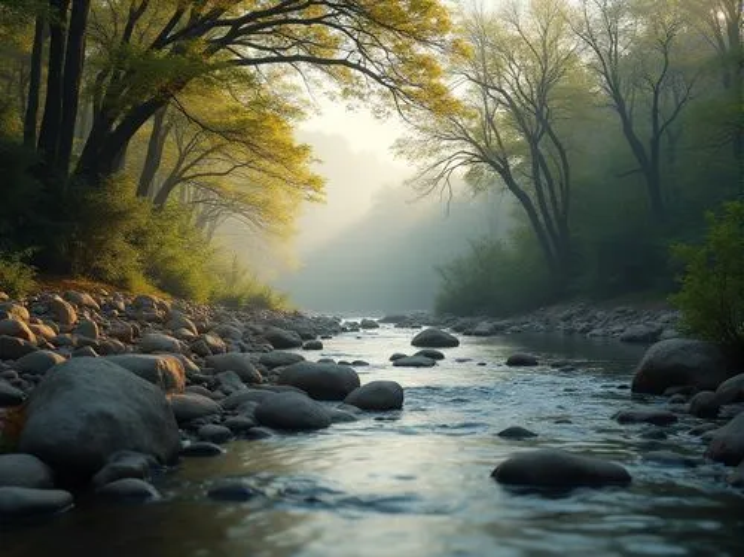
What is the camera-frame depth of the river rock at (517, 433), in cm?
550.0
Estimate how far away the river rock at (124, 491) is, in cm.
383.6
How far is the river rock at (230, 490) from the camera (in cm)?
390.0
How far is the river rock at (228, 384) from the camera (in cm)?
740.8
